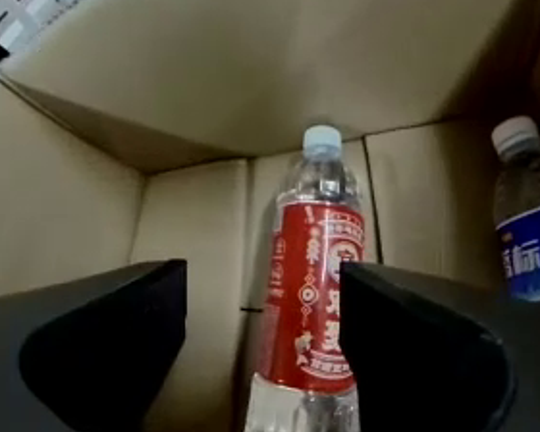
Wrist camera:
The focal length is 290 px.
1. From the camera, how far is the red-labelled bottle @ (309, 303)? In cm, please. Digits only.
17.5
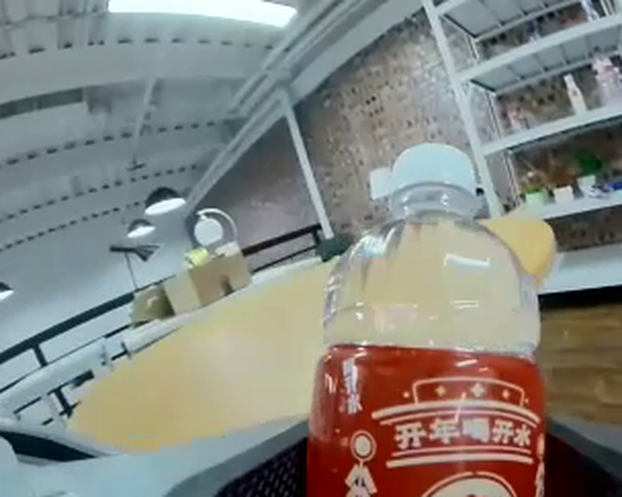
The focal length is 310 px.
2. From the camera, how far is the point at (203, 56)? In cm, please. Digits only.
295.6
